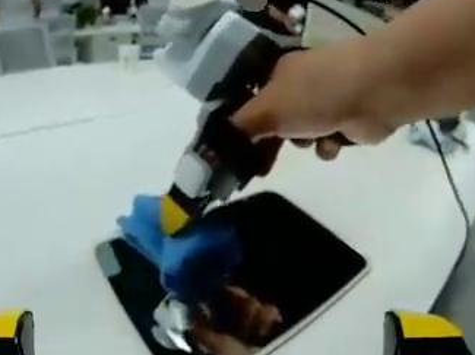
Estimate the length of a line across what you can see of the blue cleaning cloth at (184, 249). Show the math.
Real size ≈ 10.7 cm
Endpoints: (128, 216), (226, 275)
Apparent size = √((226 - 128)² + (275 - 216)²) = 114 px
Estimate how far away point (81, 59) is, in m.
2.932
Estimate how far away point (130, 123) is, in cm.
56.4
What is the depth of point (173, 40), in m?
0.200
